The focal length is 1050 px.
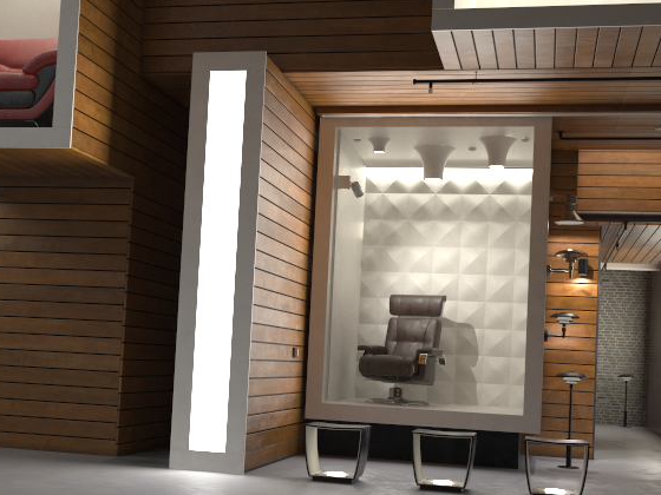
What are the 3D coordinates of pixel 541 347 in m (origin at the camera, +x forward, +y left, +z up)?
(8.79, -1.76, -0.84)

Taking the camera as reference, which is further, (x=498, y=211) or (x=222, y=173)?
(x=498, y=211)

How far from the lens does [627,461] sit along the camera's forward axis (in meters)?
10.3

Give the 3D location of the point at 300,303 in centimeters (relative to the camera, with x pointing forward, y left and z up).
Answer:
(900, 26, -48)

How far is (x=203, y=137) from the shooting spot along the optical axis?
7.74m

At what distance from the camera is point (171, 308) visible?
925 cm

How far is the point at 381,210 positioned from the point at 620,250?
15.8 ft

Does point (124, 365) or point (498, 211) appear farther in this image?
point (498, 211)

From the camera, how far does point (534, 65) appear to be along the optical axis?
7.73m

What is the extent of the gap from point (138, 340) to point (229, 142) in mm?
1926

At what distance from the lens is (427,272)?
10.7m

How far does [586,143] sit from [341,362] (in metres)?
3.17

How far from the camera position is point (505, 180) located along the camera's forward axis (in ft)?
35.0

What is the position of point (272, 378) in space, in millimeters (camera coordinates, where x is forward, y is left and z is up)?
(8125, 457, -1030)

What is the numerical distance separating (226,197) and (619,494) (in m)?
3.54

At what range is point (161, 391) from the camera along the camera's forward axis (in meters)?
9.03

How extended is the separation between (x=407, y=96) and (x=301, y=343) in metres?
2.30

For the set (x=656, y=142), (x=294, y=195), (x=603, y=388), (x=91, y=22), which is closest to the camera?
(x=91, y=22)

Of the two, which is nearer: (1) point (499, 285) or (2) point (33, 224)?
(2) point (33, 224)

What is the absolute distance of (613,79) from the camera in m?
7.76

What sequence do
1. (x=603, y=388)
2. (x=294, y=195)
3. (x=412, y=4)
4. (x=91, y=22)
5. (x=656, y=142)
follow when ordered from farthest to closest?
(x=603, y=388) → (x=656, y=142) → (x=294, y=195) → (x=412, y=4) → (x=91, y=22)

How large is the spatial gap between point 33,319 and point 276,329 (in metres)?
1.99

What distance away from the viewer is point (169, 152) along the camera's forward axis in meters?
9.11
